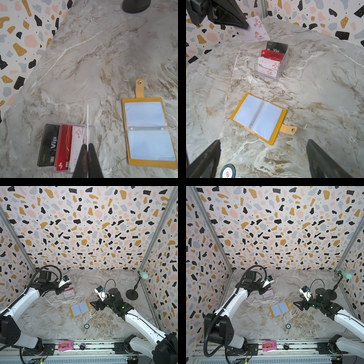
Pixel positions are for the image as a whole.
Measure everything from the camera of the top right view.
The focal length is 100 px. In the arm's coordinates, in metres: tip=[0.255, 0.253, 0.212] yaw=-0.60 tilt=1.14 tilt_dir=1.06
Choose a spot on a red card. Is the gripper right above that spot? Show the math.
Red card: pixel (272, 54)
Spot straight below the gripper: (277, 160)
Error right in the picture ≈ 0.013 m, ignoring height (the point only appears left of the landing spot because of the viewpoint)
Error up in the picture ≈ 0.311 m
Picture right, in the arm's axes = (cos(yaw), sin(yaw)) = (cos(-0.60), sin(-0.60)) = (0.825, -0.565)
Picture up, in the arm's axes = (-sin(yaw), cos(yaw)) = (0.565, 0.825)
Move = error right × picture right + error up × picture up = 0.013 × (0.825, -0.565) + 0.311 × (0.565, 0.825) = (0.186, 0.249) m
Goal = tip + move = (0.255, 0.253) + (0.186, 0.249) = (0.441, 0.502) m
Length of the move = √(0.186² + 0.249²) = 0.311 m
Lined up (within 0.02 m)? 0.311 ≥ 0.02, so no
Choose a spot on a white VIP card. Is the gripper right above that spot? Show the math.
White VIP card: pixel (267, 66)
Spot straight below the gripper: (277, 160)
Error right in the picture ≈ -0.009 m
Error up in the picture ≈ 0.279 m
Picture right, in the arm's axes = (cos(yaw), sin(yaw)) = (cos(-0.60), sin(-0.60)) = (0.825, -0.565)
Picture up, in the arm's axes = (-sin(yaw), cos(yaw)) = (0.565, 0.825)
Move = error right × picture right + error up × picture up = -0.009 × (0.825, -0.565) + 0.279 × (0.565, 0.825) = (0.150, 0.235) m
Goal = tip + move = (0.255, 0.253) + (0.150, 0.235) = (0.405, 0.488) m
Length of the move = √(0.150² + 0.235²) = 0.279 m
Lined up (within 0.02 m)? 0.279 ≥ 0.02, so no
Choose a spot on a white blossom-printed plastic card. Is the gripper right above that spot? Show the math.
White blossom-printed plastic card: pixel (256, 30)
Spot straight below the gripper: (277, 160)
Error right in the picture ≈ -0.015 m
Error up in the picture ≈ 0.214 m
Picture right, in the arm's axes = (cos(yaw), sin(yaw)) = (cos(-0.60), sin(-0.60)) = (0.825, -0.565)
Picture up, in the arm's axes = (-sin(yaw), cos(yaw)) = (0.565, 0.825)
Move = error right × picture right + error up × picture up = -0.015 × (0.825, -0.565) + 0.214 × (0.565, 0.825) = (0.109, 0.185) m
Goal = tip + move = (0.255, 0.253) + (0.109, 0.185) = (0.364, 0.438) m
Length of the move = √(0.109² + 0.185²) = 0.215 m
Lined up (within 0.02 m)? 0.215 ≥ 0.02, so no
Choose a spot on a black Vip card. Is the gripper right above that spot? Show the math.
Black Vip card: pixel (276, 46)
Spot straight below the gripper: (277, 160)
Error right in the picture ≈ 0.033 m
Error up in the picture ≈ 0.341 m
Picture right, in the arm's axes = (cos(yaw), sin(yaw)) = (cos(-0.60), sin(-0.60)) = (0.825, -0.565)
Picture up, in the arm's axes = (-sin(yaw), cos(yaw)) = (0.565, 0.825)
Move = error right × picture right + error up × picture up = 0.033 × (0.825, -0.565) + 0.341 × (0.565, 0.825) = (0.220, 0.263) m
Goal = tip + move = (0.255, 0.253) + (0.220, 0.263) = (0.475, 0.516) m
Length of the move = √(0.220² + 0.263²) = 0.343 m
Lined up (within 0.02 m)? 0.343 ≥ 0.02, so no
